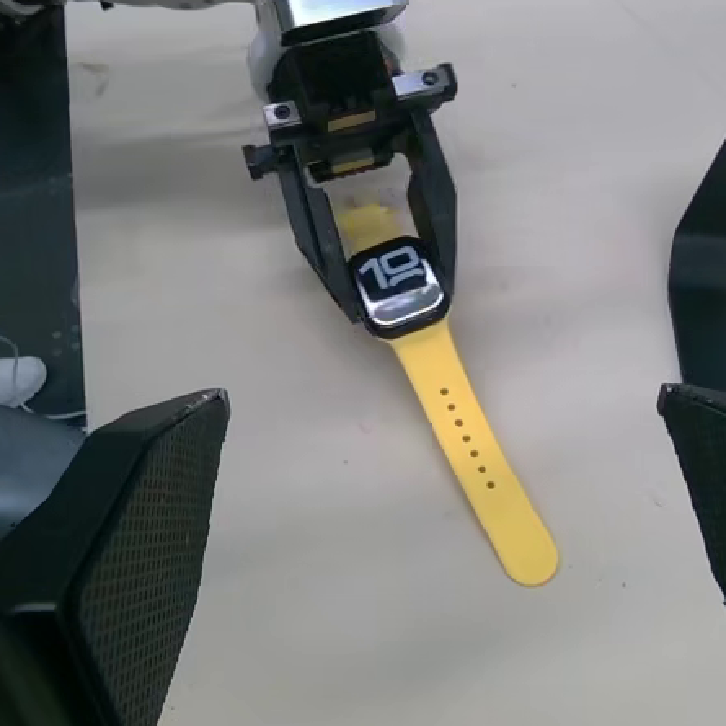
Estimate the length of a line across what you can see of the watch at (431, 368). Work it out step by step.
True size: about 16.7 cm
Edges: (363, 208), (524, 585)
Size in pixels = sqrt((524 - 363)^2 + (585 - 208)^2) = 410 px
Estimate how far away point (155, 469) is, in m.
0.074
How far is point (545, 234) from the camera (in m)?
0.318
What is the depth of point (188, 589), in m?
0.082
